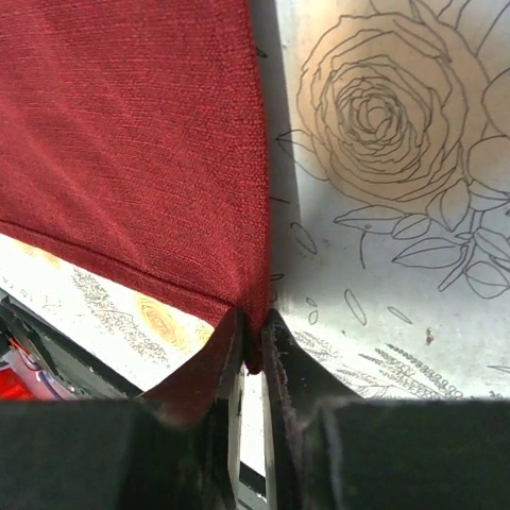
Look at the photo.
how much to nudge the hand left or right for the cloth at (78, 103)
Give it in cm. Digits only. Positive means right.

-5.9

